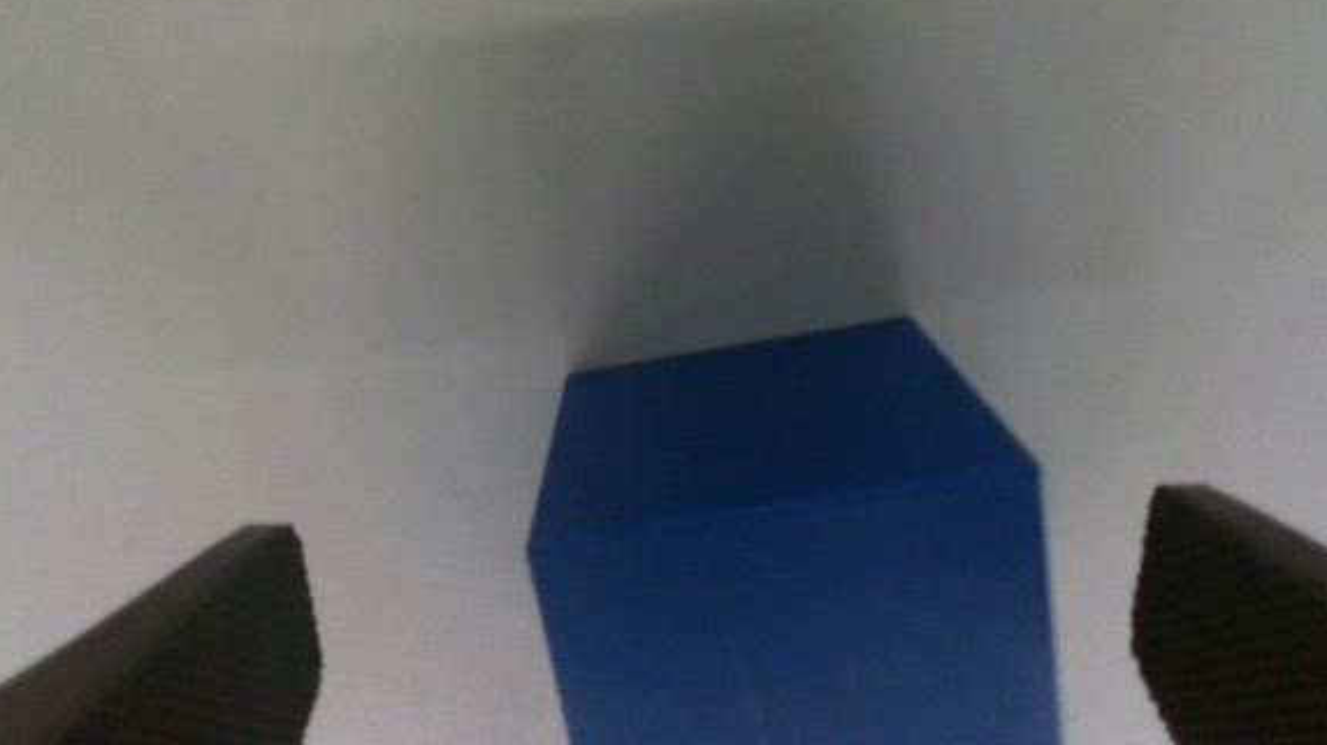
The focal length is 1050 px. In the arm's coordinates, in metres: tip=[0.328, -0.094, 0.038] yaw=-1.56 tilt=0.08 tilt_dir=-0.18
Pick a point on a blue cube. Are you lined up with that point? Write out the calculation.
Blue cube: at (789, 555)
Spot straight below the gripper: (724, 585)
Offset right in the picture ≈ 0.006 m
Offset up in the picture ≈ 0.013 m
Picture right, in the arm's axes = (cos(yaw), sin(yaw)) = (cos(-1.56), sin(-1.56)) = (0.011, -1.000)
Picture up, in the arm's axes = (-sin(yaw), cos(yaw)) = (1.000, 0.011)
Move = offset right × picture right + offset up × picture up = 0.006 × (0.011, -1.000) + 0.013 × (1.000, 0.011) = (0.013, -0.006) m
New position = tip + move = (0.328, -0.094) + (0.013, -0.006) = (0.341, -0.100) m
Length of the move = √(0.013² + (-0.006)²) = 0.014 m
Lined up (within 0.02 m)? 0.014 < 0.02, so yes
